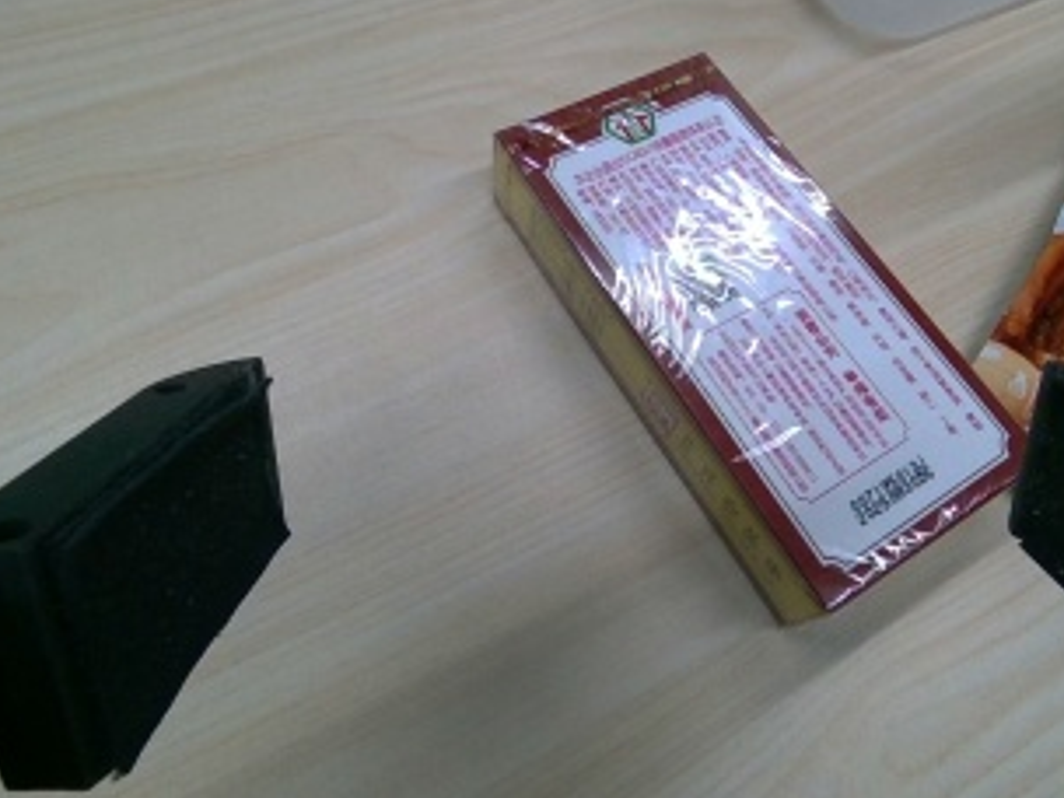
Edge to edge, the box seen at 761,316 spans 2.4 in.
